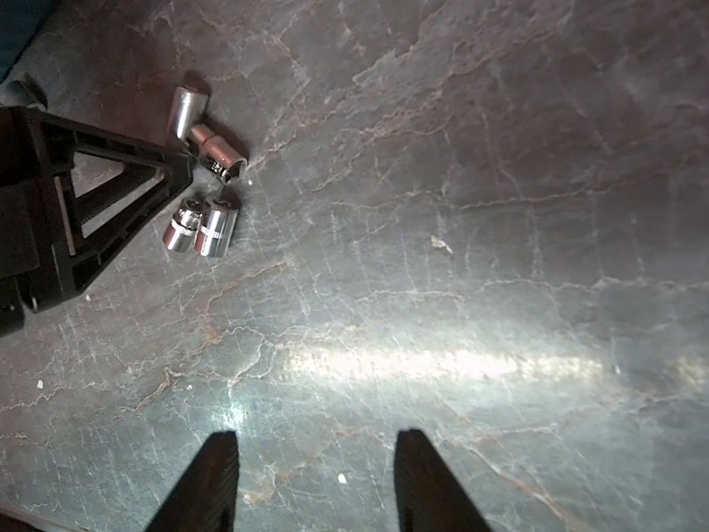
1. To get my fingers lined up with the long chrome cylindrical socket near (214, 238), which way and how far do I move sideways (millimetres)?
left by 50 millimetres
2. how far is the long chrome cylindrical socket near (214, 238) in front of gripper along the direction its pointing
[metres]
about 0.119 metres
